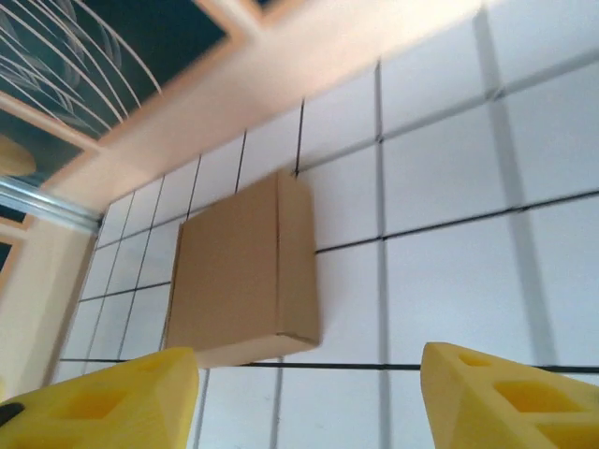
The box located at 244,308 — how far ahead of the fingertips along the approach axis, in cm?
17.6

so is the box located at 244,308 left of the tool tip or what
yes

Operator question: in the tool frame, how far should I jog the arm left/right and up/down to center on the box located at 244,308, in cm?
4.8 left / 12.3 down

